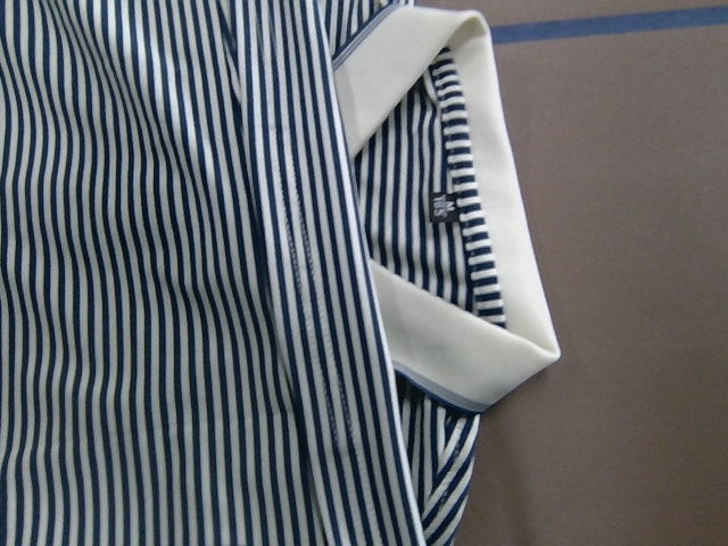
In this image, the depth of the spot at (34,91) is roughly 0.247 metres.
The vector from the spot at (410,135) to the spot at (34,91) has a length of 0.178 metres.
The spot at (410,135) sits 0.241 metres from the camera.
